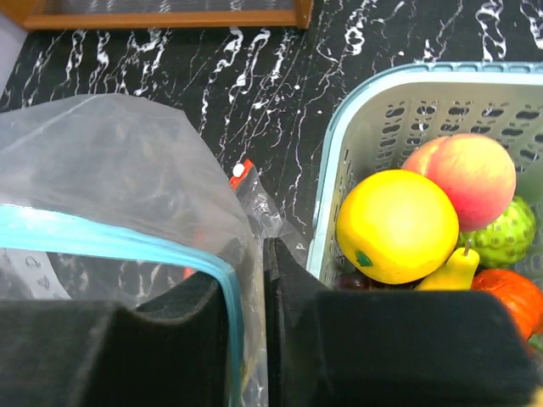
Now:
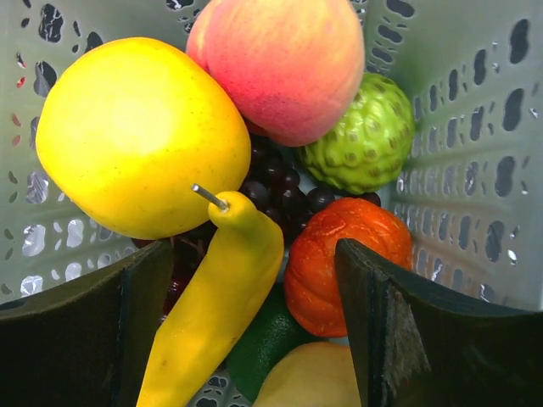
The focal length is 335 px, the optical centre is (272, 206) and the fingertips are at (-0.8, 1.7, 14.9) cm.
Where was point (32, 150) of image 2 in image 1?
[334, 223]
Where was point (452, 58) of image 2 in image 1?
out of view
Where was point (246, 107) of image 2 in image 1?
[457, 207]
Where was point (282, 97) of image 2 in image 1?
[481, 203]
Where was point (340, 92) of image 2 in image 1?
[507, 203]
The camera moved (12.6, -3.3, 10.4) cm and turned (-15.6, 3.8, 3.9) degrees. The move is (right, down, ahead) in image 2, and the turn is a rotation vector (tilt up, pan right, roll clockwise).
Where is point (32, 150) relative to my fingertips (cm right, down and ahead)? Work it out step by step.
In image 1: (334, 223)
Lens distortion: small
Corrected for the turn = (334, 223) rotated by (15.6, -3.8, -3.9) degrees = (310, 127)
Parallax in x = 310 - 32 = 278 px
Pixels from centre = 310 - 272 = 38 px
Depth = (focal length * move right - pixels from centre * move ahead) / parallax = (335 * 12.6 - 38 * 10.4) / 278 = (4221 - 395.2) / 278 = 3825.8 / 278 = 13.8 cm
Right of the camera = (x - centre x) * depth / focal length = (32 - 272) * 13.8 / 335 = -9.9 cm
Down from the camera = (y - centre y) * depth / focal length = (150 - 206) * 13.8 / 335 = -2.3 cm
Offset = (right, down, depth) - fingertips = (-9.9, -2.3, 13.8) - (-0.8, 1.7, 14.9) = (-9.1, -4.0, -1.1) cm
Would closing now pinch that exact spot? no
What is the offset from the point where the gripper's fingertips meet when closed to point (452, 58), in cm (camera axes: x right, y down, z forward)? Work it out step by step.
In image 1: out of view, so can't triangulate
Depth by eye ~ 14.1 cm
Right of the camera = (x - centre x) * depth / focal length = (452 - 272) * 14.1 / 335 = 7.6 cm
Down from the camera = (y - centre y) * depth / focal length = (58 - 206) * 14.1 / 335 = -6.2 cm
Offset = (right, down, depth) - fingertips = (7.6, -6.2, 14.1) - (-0.8, 1.7, 14.9) = (8.4, -7.9, -0.8) cm
Would closing now pinch that exact spot? no
